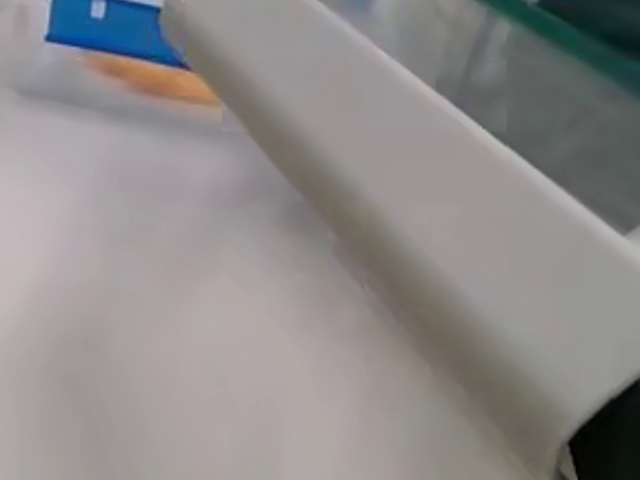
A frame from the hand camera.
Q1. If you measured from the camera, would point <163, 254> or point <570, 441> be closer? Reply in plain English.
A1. Point <570, 441> sits closer.

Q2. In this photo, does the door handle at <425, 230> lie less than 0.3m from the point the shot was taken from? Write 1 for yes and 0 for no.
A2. 1

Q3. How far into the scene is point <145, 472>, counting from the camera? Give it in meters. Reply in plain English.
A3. Around 0.207m.

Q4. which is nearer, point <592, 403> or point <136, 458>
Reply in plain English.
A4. Point <592, 403>, it seems.

